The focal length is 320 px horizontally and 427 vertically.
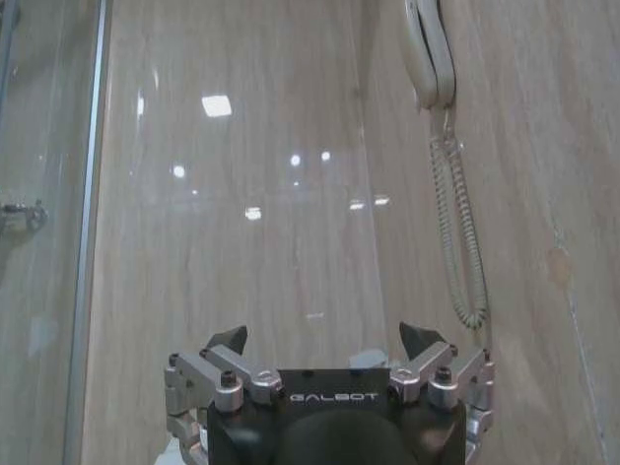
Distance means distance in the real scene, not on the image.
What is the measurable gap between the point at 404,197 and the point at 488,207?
0.376 metres

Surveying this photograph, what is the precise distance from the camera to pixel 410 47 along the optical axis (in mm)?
551

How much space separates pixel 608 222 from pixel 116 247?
1.317 metres

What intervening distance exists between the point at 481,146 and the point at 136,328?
1.116 metres

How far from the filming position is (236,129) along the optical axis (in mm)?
1271

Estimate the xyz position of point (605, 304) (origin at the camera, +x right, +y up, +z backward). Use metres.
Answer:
(0.267, -0.049, -0.281)

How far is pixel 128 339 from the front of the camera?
1.088m

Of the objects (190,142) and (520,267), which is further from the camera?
(190,142)

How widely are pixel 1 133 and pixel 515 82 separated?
66.01 inches

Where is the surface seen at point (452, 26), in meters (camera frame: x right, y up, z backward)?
(0.234, 0.254, -0.520)

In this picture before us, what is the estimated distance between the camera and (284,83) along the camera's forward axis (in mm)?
1323

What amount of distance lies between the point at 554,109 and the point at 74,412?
1.345 m

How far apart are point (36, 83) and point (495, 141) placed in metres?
1.629

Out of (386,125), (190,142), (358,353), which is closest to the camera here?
(386,125)

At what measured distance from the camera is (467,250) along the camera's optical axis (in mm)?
510

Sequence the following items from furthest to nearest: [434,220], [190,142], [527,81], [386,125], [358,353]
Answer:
[190,142] > [358,353] > [386,125] > [434,220] > [527,81]

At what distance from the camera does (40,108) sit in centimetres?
124.8

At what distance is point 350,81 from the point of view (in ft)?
4.361

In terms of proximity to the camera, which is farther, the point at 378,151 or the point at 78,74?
the point at 78,74

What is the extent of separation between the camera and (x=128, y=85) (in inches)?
51.54

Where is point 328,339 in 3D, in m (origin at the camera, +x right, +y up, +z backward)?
(0.063, -0.274, -1.086)

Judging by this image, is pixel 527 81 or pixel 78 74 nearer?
pixel 527 81

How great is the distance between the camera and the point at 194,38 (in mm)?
1363
